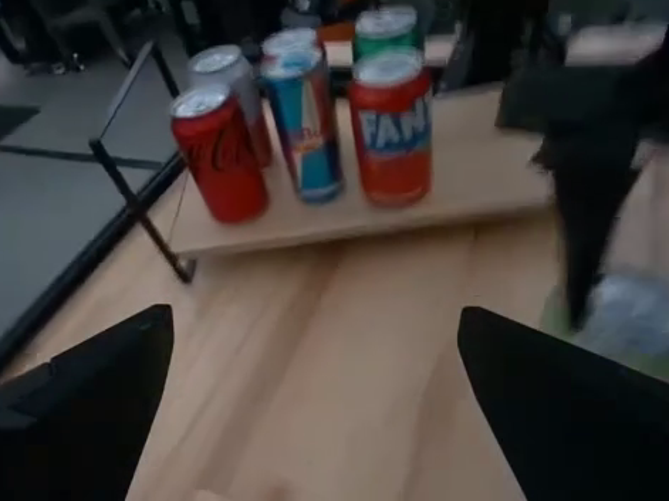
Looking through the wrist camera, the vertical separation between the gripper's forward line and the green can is 10.5 cm up.
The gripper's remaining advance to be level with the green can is 35.7 cm.
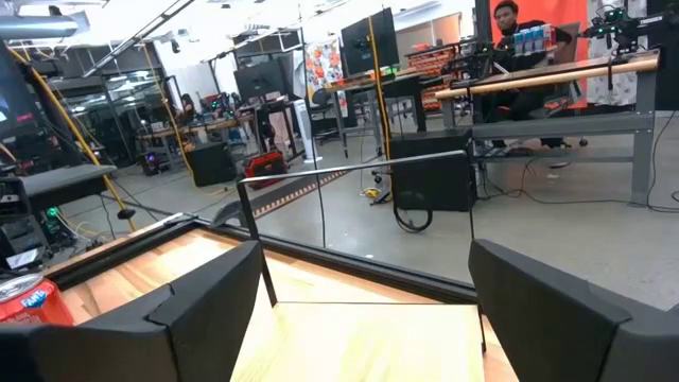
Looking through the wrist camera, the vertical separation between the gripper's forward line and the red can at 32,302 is 16.2 cm down.
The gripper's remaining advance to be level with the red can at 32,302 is 17.8 cm.
